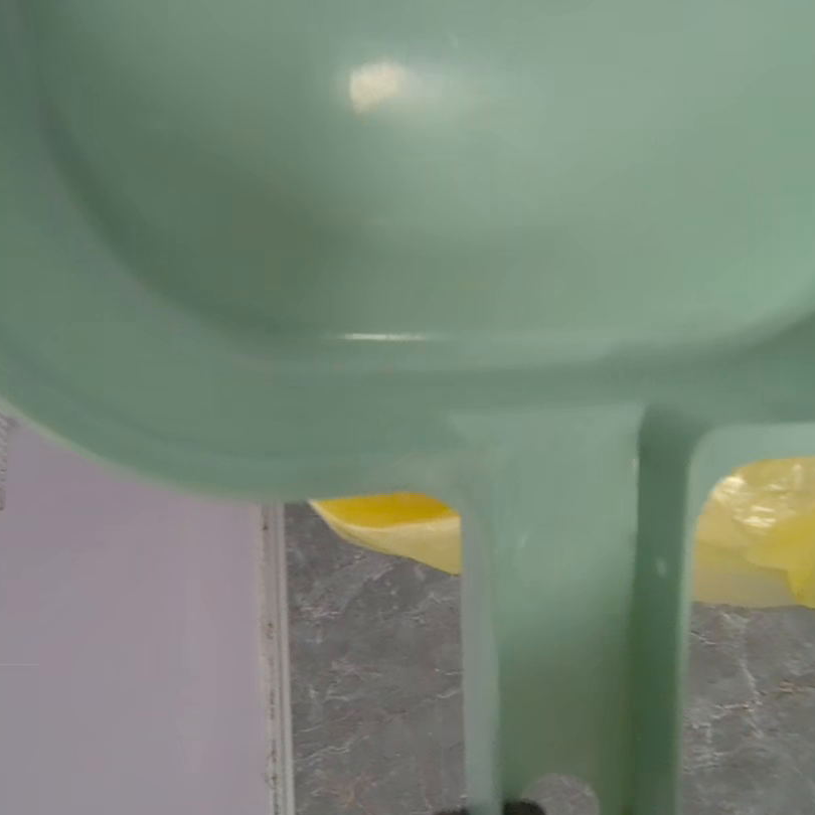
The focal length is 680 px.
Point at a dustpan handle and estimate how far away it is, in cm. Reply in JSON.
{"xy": [575, 514], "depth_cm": 8.6}
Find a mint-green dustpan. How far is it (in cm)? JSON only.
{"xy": [528, 195], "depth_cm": 10.0}
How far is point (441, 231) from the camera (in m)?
0.099
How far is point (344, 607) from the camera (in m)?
0.548
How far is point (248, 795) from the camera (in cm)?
57.6
